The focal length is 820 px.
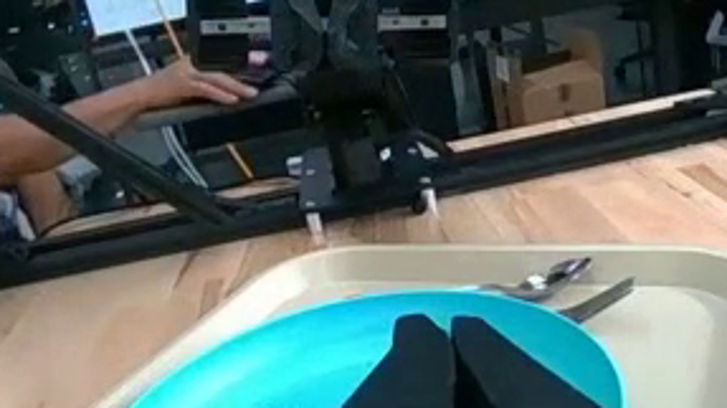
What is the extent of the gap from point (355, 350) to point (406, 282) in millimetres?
115

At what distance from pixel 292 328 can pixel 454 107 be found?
75.3cm

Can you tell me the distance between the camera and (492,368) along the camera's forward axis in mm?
88

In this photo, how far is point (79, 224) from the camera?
86.1 centimetres

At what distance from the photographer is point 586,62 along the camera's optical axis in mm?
3478

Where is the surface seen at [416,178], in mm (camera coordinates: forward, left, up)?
(748, -49, 23)

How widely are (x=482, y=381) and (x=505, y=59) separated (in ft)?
11.541

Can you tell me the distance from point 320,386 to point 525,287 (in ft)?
0.505

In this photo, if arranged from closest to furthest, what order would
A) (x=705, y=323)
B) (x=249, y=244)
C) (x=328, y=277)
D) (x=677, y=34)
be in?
(x=705, y=323) → (x=328, y=277) → (x=249, y=244) → (x=677, y=34)

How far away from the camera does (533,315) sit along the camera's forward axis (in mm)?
420

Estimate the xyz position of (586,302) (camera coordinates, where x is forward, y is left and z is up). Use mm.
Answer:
(487, -133, -59)

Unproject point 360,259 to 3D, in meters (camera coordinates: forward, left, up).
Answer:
(0.596, 0.001, -0.040)

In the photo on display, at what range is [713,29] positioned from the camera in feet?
11.301

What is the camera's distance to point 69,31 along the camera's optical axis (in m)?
3.481

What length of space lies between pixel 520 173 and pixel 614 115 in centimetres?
17.0

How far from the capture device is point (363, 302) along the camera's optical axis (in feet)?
1.563

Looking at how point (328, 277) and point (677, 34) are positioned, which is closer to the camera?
point (328, 277)

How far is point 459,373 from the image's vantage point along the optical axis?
0.286 feet

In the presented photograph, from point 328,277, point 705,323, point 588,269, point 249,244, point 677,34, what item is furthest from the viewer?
point 677,34

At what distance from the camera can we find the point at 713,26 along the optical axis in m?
3.452

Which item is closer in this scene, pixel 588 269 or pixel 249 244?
pixel 588 269

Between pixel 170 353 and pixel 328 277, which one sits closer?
pixel 170 353

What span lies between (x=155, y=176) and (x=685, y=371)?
51.1 cm
